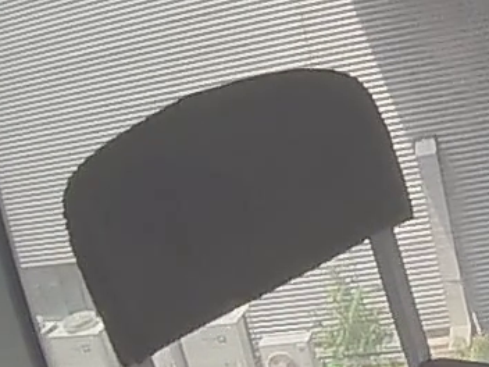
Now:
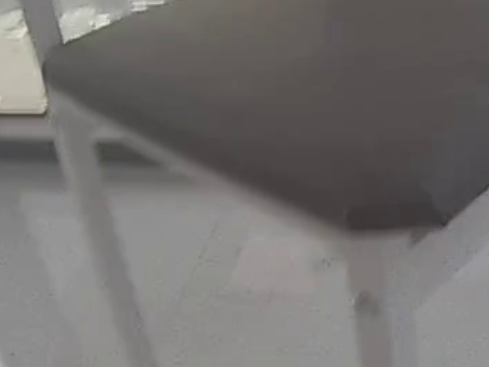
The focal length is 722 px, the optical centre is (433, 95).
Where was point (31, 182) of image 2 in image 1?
out of view
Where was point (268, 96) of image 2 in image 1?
out of view
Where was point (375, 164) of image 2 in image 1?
out of view
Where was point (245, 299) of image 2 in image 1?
out of view
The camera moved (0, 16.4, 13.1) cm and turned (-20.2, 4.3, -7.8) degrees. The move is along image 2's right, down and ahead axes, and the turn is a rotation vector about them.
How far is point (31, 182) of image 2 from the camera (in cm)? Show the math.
Same point in image 1: out of view, so can't triangulate
Depth ≈ 111.2 cm
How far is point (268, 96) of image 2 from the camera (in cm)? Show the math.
Same point in image 1: out of view, so can't triangulate
Depth ≈ 40.5 cm
